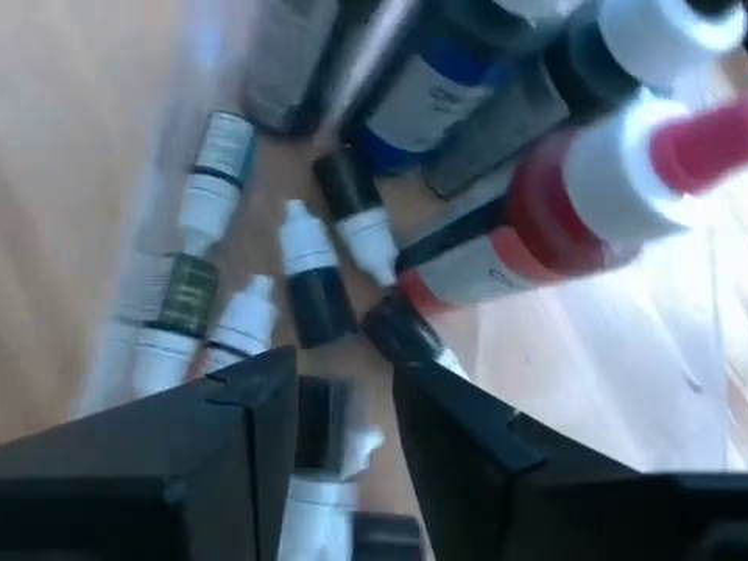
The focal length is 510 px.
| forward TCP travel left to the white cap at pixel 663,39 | 2.6cm |
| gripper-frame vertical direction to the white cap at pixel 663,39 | up |
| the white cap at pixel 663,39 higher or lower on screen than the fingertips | higher |
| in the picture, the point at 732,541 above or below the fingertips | below |
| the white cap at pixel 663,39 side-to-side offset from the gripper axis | right by 6.9cm |
